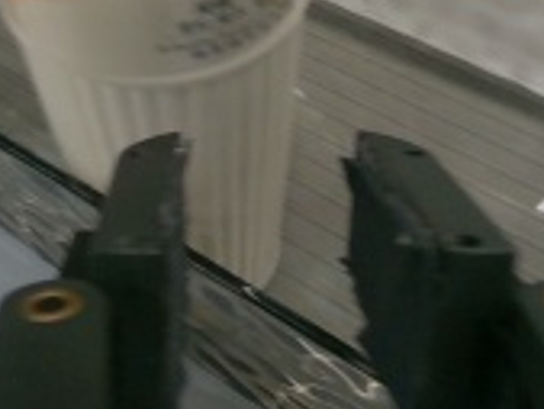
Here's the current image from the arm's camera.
(1) Need to know the nearer one: the point at (x=152, y=307) or the point at (x=410, y=75).
Solution: point at (x=152, y=307)
(2) dist the point at (x=410, y=75) to the point at (x=82, y=297)? I need it in cm.
Solution: 21.2
(3) Nearer to camera: the point at (x=391, y=30), or the point at (x=94, y=330)?
Solution: point at (x=94, y=330)
(4) Along the viewing direction, how far away is the point at (x=82, y=297)? I need it in cm.
Solution: 7.0
(5) 40 cm — is the point at (x=4, y=249) closer than that to the camera? Return a boolean.
Solution: true
